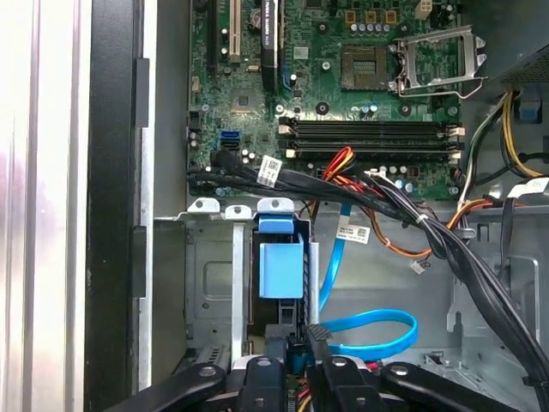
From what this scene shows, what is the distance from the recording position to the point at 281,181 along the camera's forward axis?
0.23m

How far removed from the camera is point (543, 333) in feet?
0.69

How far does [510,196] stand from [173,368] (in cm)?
27.4

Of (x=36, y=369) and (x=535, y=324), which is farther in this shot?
(x=36, y=369)

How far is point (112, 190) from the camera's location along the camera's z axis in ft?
0.48

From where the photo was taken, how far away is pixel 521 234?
0.23 m

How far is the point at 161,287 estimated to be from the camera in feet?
0.78

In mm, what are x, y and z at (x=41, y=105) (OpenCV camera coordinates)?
(-223, -101, 325)

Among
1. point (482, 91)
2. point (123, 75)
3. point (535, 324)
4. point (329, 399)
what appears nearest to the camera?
point (329, 399)

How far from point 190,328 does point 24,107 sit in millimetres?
264

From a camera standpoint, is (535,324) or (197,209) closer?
(197,209)

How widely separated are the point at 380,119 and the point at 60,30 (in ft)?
1.04

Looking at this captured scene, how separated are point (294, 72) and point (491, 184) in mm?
209

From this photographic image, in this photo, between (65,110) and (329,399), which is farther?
(65,110)

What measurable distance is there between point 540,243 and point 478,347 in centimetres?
12.0

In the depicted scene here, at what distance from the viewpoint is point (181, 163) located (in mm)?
273

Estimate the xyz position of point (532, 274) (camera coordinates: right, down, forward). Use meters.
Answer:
(0.170, 0.042, 0.220)

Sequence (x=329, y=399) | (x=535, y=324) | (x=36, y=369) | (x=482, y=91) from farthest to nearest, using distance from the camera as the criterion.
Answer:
1. (x=36, y=369)
2. (x=482, y=91)
3. (x=535, y=324)
4. (x=329, y=399)

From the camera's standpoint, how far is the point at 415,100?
1.009 ft

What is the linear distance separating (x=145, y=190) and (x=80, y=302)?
0.23 m

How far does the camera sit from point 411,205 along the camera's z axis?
0.794 ft

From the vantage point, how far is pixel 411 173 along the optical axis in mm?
300

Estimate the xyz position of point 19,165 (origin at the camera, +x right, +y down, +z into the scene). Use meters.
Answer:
(-0.243, -0.043, 0.323)
